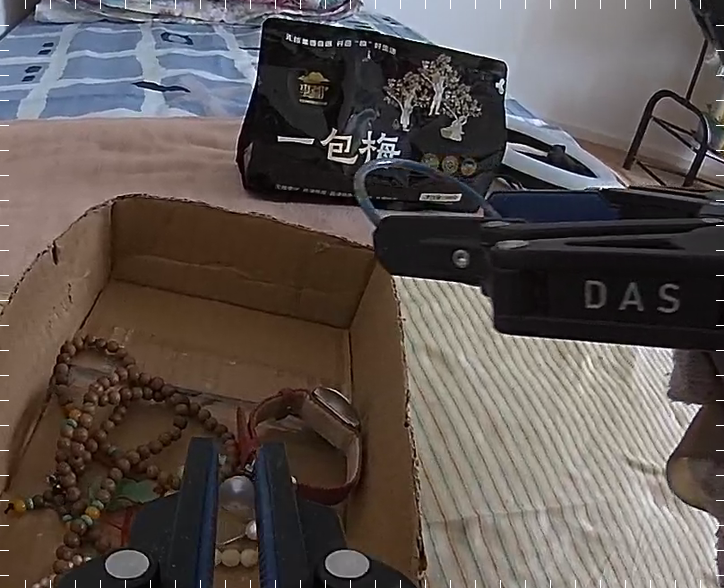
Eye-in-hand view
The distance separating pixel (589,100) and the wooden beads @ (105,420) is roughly 228.6 centimeters.
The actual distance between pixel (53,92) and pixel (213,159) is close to 29.2 centimeters.
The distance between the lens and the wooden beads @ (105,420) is 23.5 centimeters.
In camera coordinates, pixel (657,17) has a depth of 187.0 centimeters.
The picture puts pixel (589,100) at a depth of 205.7 centimeters.
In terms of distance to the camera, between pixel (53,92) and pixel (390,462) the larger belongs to pixel (53,92).
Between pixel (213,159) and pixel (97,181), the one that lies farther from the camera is pixel (213,159).
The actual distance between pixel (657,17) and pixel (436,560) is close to 242.0 centimeters.
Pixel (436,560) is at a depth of 23.8 centimeters.
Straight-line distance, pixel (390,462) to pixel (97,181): 34.5 centimeters.
